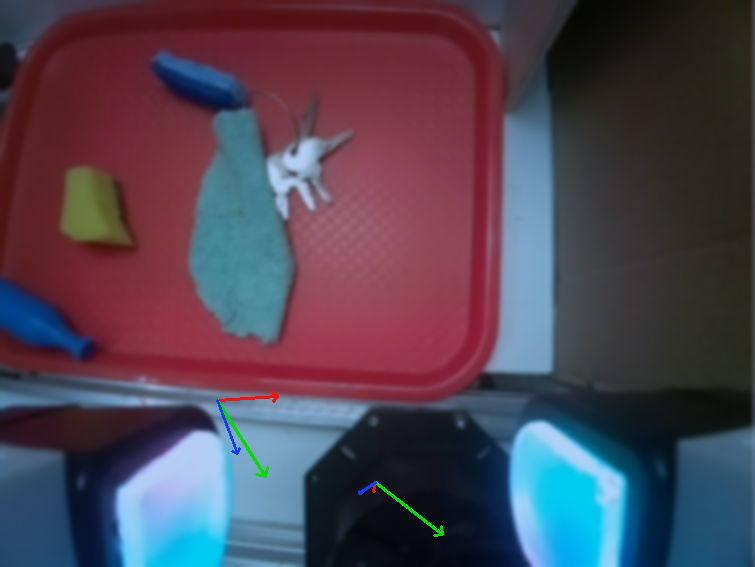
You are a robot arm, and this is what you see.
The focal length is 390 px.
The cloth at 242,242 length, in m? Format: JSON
{"value_m": 0.145}
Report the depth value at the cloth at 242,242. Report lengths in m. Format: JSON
{"value_m": 0.290}
